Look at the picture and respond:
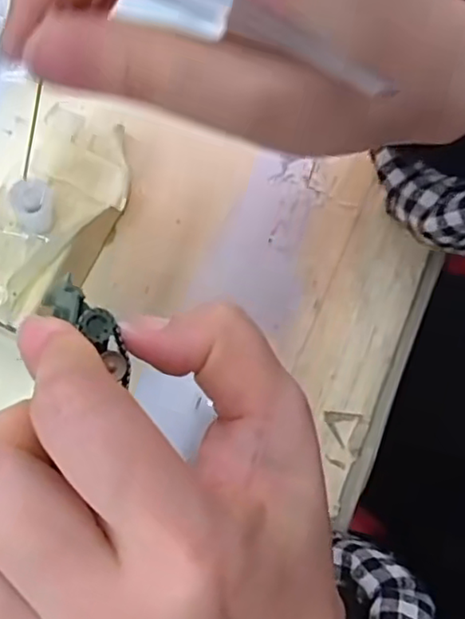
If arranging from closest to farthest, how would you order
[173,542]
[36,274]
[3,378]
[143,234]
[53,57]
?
[173,542] < [53,57] < [36,274] < [3,378] < [143,234]

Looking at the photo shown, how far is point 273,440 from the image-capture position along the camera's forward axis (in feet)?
0.51

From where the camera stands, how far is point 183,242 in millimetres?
259

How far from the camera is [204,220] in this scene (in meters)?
0.26

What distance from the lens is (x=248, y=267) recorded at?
10.11 inches

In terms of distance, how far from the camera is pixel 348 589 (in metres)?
0.19

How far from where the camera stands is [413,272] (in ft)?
0.85

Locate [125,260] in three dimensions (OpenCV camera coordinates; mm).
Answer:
(-44, -20, 254)

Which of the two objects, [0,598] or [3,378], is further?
[3,378]

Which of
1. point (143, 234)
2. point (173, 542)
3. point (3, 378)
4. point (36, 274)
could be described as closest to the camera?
point (173, 542)

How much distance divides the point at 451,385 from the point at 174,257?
264 mm

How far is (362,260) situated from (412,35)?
10.3 centimetres

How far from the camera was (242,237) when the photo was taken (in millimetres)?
261

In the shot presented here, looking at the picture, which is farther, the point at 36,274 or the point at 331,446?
the point at 331,446

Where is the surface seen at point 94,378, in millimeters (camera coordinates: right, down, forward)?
(-28, 14, 123)

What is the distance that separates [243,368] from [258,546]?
0.143 ft

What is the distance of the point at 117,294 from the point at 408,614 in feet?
0.49

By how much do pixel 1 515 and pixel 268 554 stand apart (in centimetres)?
5.6

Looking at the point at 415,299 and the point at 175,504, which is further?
the point at 415,299

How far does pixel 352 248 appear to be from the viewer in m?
0.26

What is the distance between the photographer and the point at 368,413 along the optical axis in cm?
24.0

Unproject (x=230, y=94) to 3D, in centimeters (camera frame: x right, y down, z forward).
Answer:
(-0.1, -5.3, 16.2)

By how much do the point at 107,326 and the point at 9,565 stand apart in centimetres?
6.2
